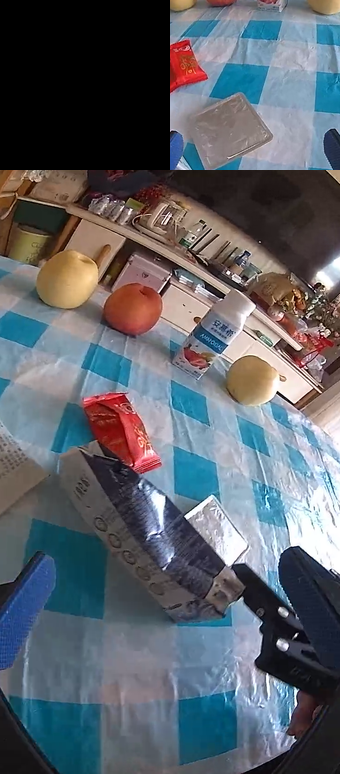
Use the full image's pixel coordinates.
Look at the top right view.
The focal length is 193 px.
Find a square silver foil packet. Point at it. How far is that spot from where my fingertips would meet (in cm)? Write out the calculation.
Where the fingertips would meet: at (257, 133), depth ≈ 12.9 cm
Square silver foil packet: at (230, 130), depth ≈ 16.4 cm
Ahead = object depth − fingertip depth = 16.4 − 12.9 = 3.5 cm
Right of the fingertips ≈ -2.3 cm
Down from the fingertips ≈ 0.7 cm
Distance = √(ahead² + right² + down²) = √(3.5² + (-2.3)² + 0.7²) = 4.2 cm
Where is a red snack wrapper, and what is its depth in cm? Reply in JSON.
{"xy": [181, 66], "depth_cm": 22.2}
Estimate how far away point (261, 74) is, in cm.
22.2
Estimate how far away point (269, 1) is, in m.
0.320
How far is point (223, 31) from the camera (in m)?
0.302
